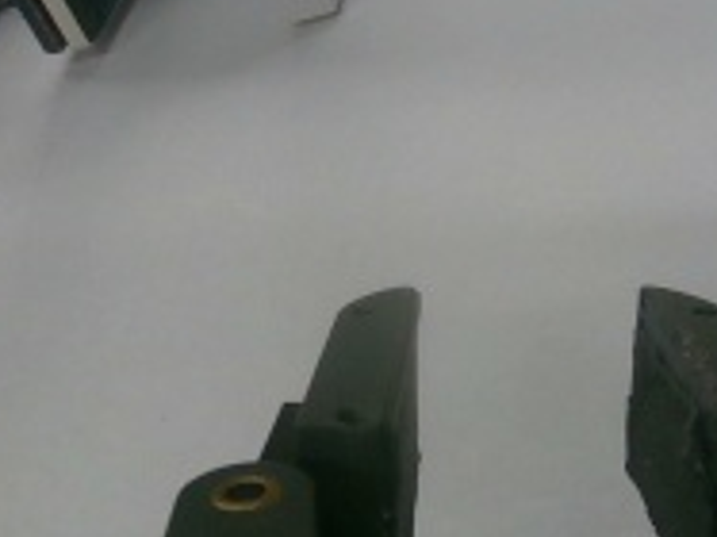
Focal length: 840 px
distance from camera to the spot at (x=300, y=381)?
about 7.4 inches
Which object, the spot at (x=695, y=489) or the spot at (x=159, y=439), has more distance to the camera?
the spot at (x=159, y=439)
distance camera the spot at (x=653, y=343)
about 3.5 inches
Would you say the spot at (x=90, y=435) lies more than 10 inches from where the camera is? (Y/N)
N
